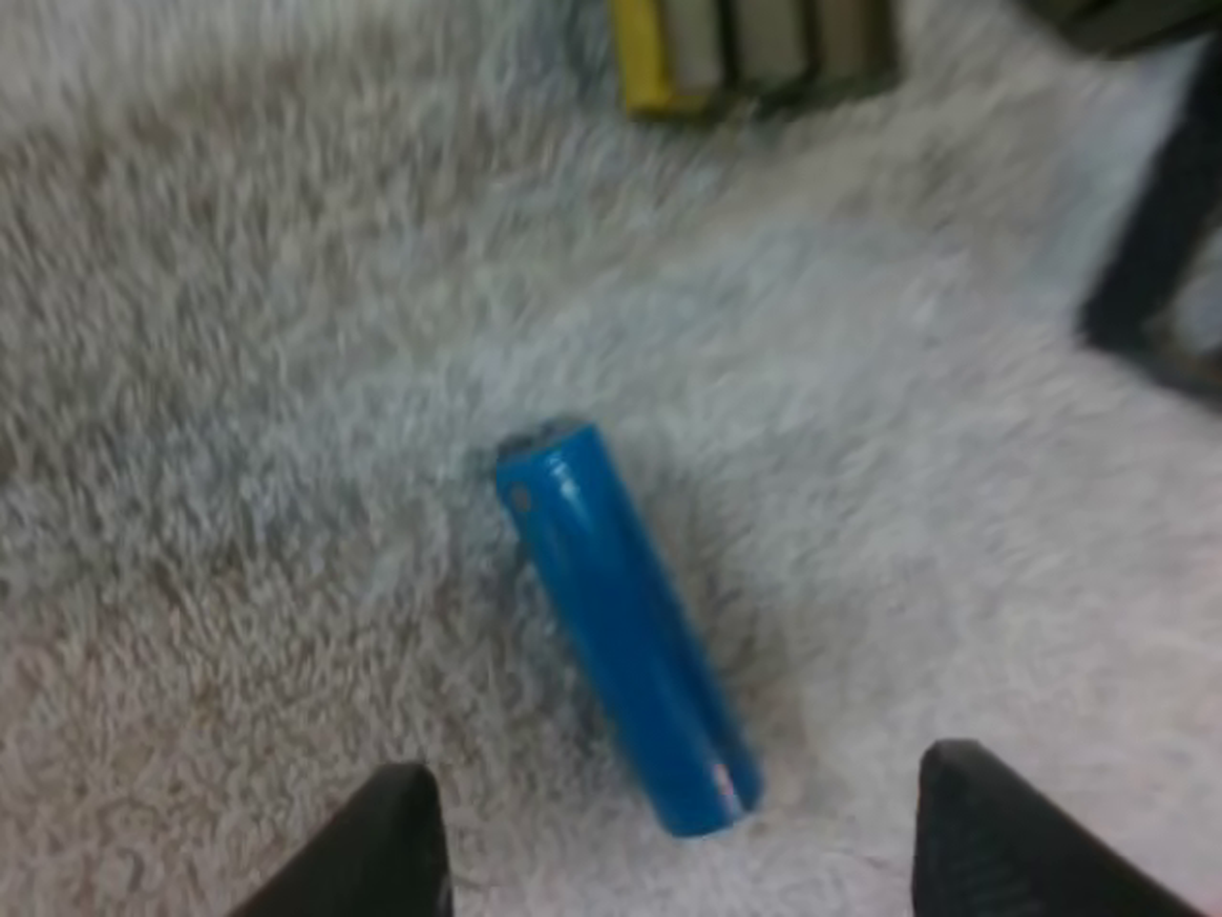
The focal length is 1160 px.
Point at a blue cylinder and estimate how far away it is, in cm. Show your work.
Pixel: (562, 491)
Opposite edges: (576, 654), (680, 605)
Size in pixels = sqrt((680 - 576)^2 + (654 - 605)^2) = 115 px
Real size: about 1.6 cm
Depth = focal length * real size / size in pixels = 1160 * 1.6 / 115 = 16.1 cm
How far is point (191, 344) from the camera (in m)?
0.163
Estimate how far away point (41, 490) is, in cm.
16.1
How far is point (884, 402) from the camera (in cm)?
18.1
